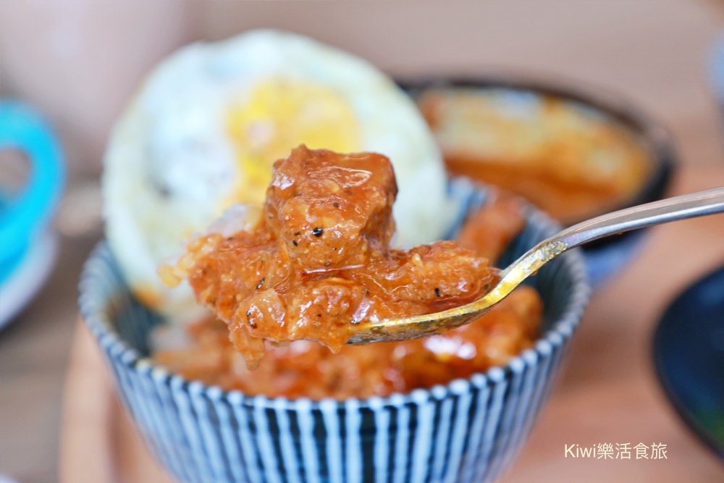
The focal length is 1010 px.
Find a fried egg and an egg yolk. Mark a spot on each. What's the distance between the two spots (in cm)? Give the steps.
Fried egg: at (242, 140), depth ≈ 26.8 cm
Egg yolk: at (286, 129), depth ≈ 26.7 cm
Difference across the image ≈ 1.2 cm
Depth difference = 26.8 − 26.7 = 0.1 cm
Total distance = √(difference across the image² + depth difference²) = √(1.2² + 0.1²) = 1.2 cm
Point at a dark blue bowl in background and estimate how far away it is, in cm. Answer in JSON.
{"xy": [604, 108], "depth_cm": 30.8}
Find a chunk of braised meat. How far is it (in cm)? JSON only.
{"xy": [323, 258], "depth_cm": 18.8}
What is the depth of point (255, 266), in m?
0.19
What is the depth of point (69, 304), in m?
0.30
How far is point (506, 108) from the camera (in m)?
0.32
